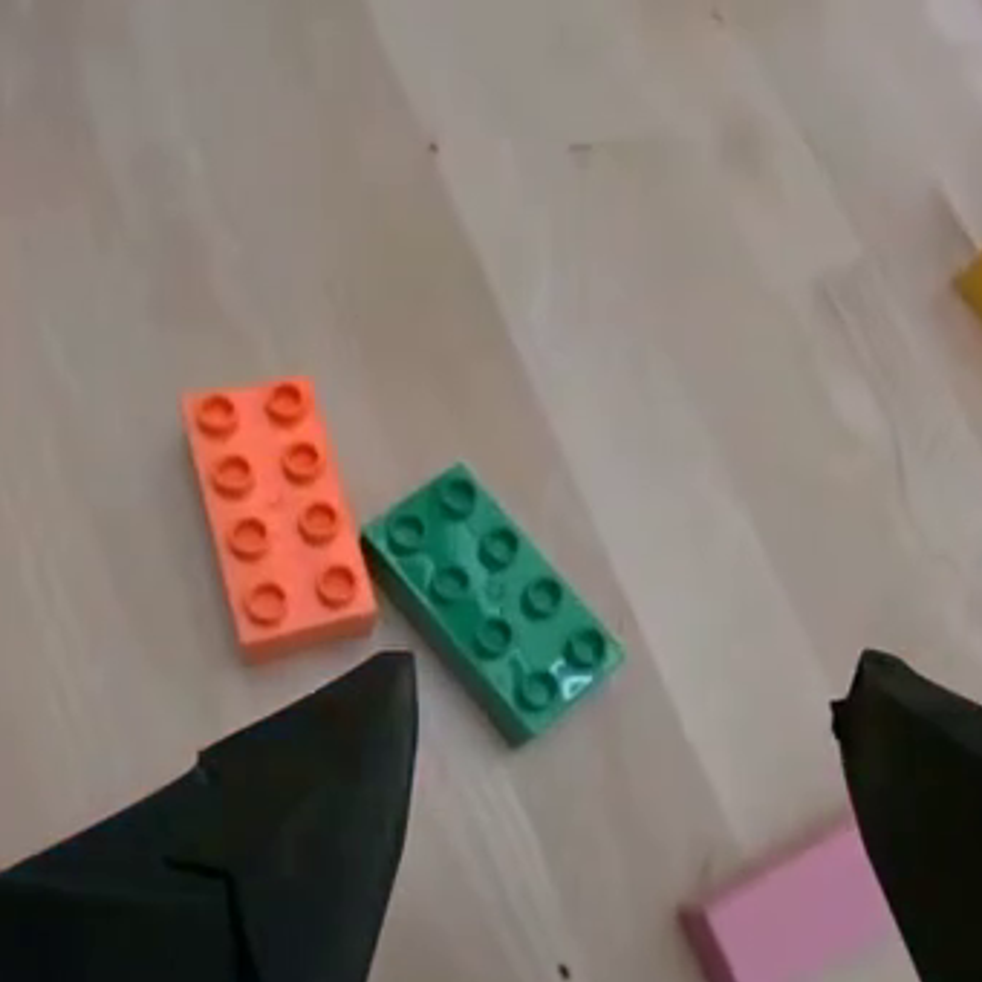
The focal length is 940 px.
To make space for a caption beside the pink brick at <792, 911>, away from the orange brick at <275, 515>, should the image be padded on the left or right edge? right
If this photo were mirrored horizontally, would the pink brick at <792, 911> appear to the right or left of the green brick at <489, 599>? left
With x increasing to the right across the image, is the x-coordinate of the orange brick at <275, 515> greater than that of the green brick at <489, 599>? no
